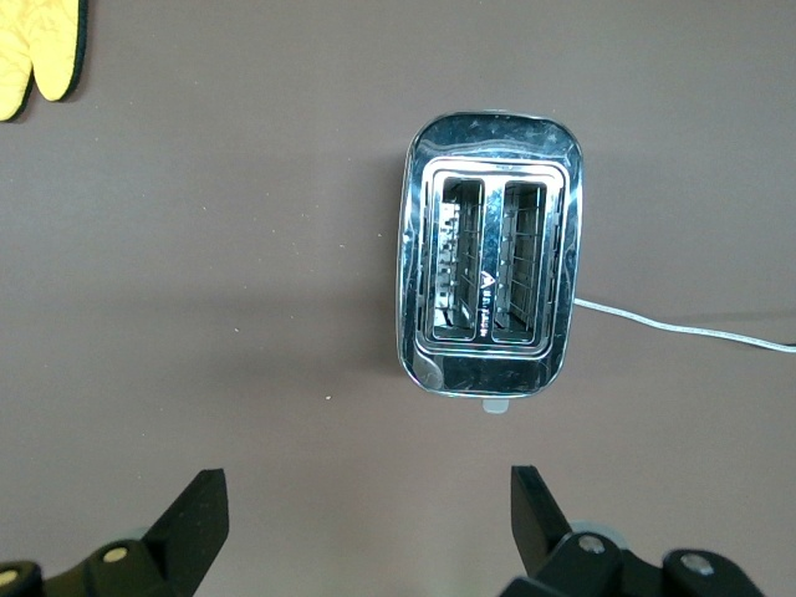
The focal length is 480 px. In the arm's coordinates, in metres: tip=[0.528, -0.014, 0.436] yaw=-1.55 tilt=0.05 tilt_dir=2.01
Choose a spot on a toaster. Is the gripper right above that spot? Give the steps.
Toaster: pixel (488, 289)
Going straight down, the gripper lands at: (398, 328)
Error right in the picture ≈ 0.078 m
Error up in the picture ≈ 0.033 m
Picture right, in the arm's axes = (cos(yaw), sin(yaw)) = (cos(-1.55), sin(-1.55)) = (0.021, -1.000)
Picture up, in the arm's axes = (-sin(yaw), cos(yaw)) = (1.000, 0.021)
Move = error right * picture right + error up * picture up = 0.078 * (0.021, -1.000) + 0.033 * (1.000, 0.021) = (0.035, -0.077) m
Goal = tip + move = (0.528, -0.014) + (0.035, -0.077) = (0.563, -0.091) m
Distance to move = sqrt(0.035^2 + (-0.077)^2) = 0.085 m
Lined up (within 0.02 m)? 0.085 >= 0.02, so no
